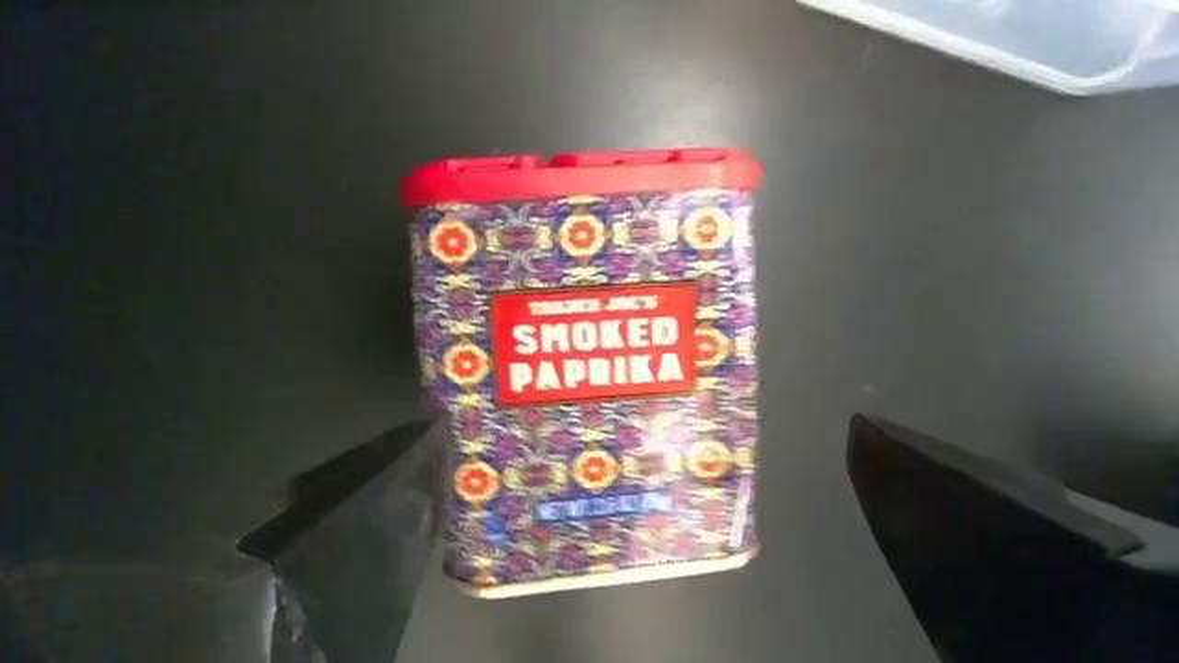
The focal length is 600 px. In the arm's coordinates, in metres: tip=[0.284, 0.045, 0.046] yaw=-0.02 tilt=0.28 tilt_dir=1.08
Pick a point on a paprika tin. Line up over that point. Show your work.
Paprika tin: at (586, 302)
Spot straight below the gripper: (650, 437)
Error right in the picture: about -0.012 m
Error up in the picture: about 0.025 m
Picture right, in the arm's axes = (cos(yaw), sin(yaw)) = (cos(-0.02), sin(-0.02)) = (1.000, -0.020)
Picture up, in the arm's axes = (-sin(yaw), cos(yaw)) = (0.020, 1.000)
Move = error right * picture right + error up * picture up = -0.012 * (1.000, -0.020) + 0.025 * (0.020, 1.000) = (-0.011, 0.025) m
New position = tip + move = (0.284, 0.045) + (-0.011, 0.025) = (0.273, 0.070) m
Distance to move = sqrt((-0.011)^2 + 0.025^2) = 0.027 m
Already lined up (within 0.02 m)? 0.027 >= 0.02, so no
